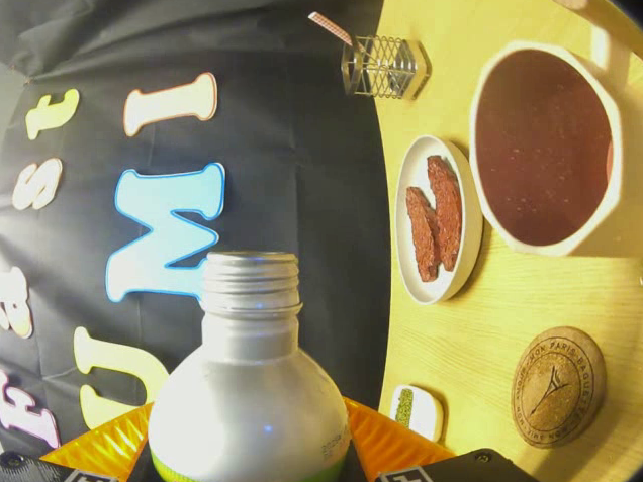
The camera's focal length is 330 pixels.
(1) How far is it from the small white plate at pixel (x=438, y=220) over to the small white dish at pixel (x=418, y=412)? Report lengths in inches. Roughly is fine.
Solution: It's about 9 in.
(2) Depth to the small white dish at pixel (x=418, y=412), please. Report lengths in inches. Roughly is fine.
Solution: Depth: 12 in.
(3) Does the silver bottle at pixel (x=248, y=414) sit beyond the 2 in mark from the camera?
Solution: Yes.
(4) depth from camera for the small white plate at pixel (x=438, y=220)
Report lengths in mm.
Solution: It's about 345 mm away.
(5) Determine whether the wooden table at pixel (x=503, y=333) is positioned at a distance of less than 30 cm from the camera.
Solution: Yes.
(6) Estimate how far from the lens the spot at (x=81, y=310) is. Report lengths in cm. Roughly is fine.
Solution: About 62 cm.
